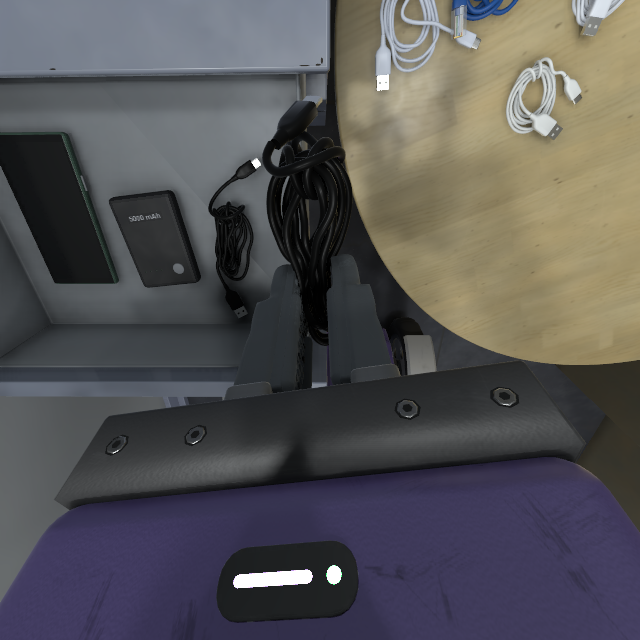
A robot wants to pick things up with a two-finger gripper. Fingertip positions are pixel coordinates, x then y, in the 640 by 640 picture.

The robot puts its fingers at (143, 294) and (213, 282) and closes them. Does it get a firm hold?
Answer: No

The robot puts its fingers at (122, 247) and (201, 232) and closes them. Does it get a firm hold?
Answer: Yes

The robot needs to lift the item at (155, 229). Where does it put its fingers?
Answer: [[121, 244], [200, 235]]

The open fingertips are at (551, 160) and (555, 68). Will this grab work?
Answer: No

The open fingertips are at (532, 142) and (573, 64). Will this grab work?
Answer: Yes

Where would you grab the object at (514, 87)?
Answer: [[533, 146], [538, 48]]

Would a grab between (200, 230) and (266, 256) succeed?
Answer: Yes

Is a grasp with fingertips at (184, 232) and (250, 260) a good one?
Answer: No

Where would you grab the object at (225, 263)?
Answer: [[194, 217], [270, 264]]

